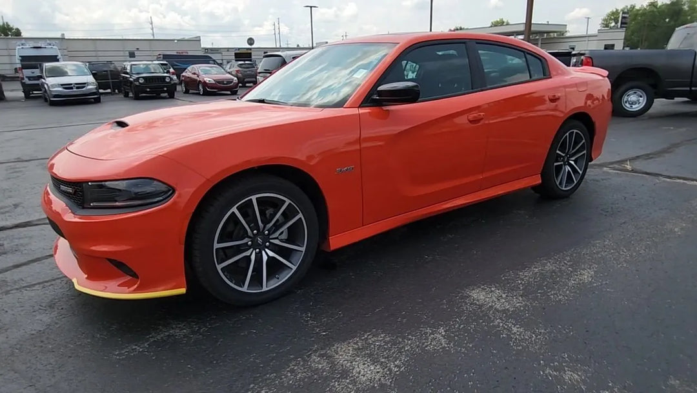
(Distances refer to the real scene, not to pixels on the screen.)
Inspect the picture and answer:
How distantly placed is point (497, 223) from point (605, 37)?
48.7 m

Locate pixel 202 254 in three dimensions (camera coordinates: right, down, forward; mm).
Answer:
(-800, 316, 2613)

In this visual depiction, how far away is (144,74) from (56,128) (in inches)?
375

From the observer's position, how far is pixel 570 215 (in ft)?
14.5

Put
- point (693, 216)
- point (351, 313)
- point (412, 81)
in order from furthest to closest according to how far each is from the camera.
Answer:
point (693, 216), point (412, 81), point (351, 313)

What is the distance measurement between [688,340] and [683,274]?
891 mm

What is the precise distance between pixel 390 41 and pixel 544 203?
233cm

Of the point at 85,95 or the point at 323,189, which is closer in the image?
the point at 323,189

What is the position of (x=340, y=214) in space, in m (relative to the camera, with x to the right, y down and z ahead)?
(-0.05, 0.12, 3.12)

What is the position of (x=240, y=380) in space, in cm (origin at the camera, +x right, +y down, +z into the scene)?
(-52, 88, 228)

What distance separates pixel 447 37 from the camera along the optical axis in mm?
3816

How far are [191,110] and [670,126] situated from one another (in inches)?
376

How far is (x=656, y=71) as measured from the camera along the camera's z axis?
10.4 m

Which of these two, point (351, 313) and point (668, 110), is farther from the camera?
point (668, 110)

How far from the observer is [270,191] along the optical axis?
111 inches

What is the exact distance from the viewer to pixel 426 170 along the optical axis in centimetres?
348

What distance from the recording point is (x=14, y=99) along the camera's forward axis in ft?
72.7

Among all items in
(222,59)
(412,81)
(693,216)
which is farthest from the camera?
(222,59)

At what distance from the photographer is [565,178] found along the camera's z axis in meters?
4.75

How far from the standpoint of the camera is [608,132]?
891 centimetres

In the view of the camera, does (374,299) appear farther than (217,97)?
No

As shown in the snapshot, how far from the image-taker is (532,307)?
2.86 m

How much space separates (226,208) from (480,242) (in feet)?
6.98
